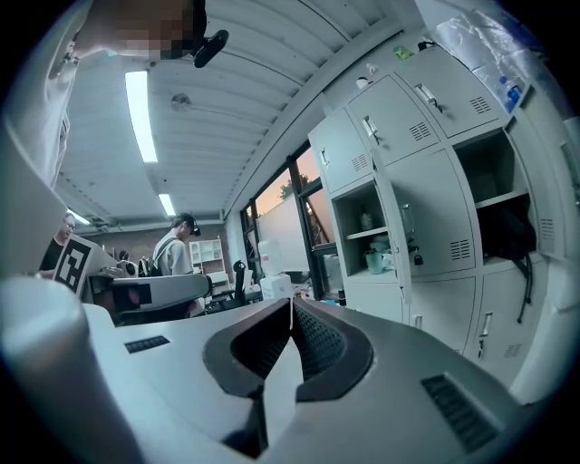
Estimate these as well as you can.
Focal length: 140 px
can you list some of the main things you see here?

lockers, people, windows, ceiling lights, black bag, water jug

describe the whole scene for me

it's a fisheye view of a room with a pale ribbed ceiling and long strip lights, seen over a gripper with dark jaws. a bank of light grey lockers stands on the right, some of them open with things inside. on the left a few people are around, and the windows in the back show a pinkish sky.

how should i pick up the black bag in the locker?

grab it by a strap and ease it out

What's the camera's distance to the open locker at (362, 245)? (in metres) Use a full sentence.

From the look of it, the open locker at (362, 245) is 0.81 metres from the camera.

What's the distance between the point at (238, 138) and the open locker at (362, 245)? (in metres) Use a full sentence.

A string stretched from the point at (238, 138) to the open locker at (362, 245) would measure 2.14 metres.

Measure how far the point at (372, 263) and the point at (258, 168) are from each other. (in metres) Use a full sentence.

From the point at (372, 263) to the point at (258, 168) it is 2.26 metres.

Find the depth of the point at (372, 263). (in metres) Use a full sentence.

The range from the camera to the point at (372, 263) is 0.60 metres.

